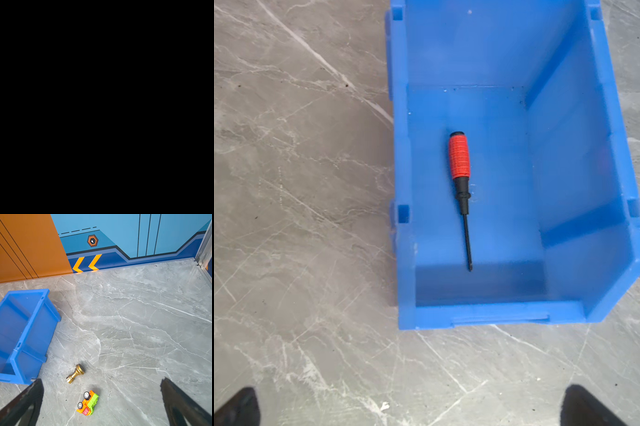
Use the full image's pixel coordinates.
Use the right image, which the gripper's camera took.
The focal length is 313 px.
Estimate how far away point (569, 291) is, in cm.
26.1
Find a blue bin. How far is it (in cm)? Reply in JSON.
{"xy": [401, 145], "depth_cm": 20.0}
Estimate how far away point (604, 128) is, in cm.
21.4
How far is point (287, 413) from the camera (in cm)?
26.7
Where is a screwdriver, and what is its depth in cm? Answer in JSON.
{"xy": [459, 183], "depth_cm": 29.8}
